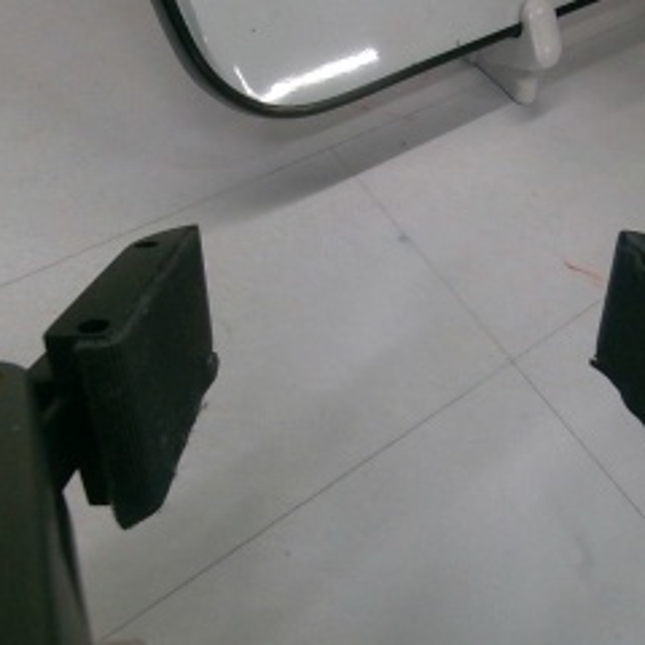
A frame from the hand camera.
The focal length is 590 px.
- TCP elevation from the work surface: 0.05 m
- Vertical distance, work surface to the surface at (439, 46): 0.03 m
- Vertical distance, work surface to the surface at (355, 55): 0.03 m
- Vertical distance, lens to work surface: 0.14 m
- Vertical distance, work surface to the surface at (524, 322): 0.00 m
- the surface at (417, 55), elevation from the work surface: 0.03 m
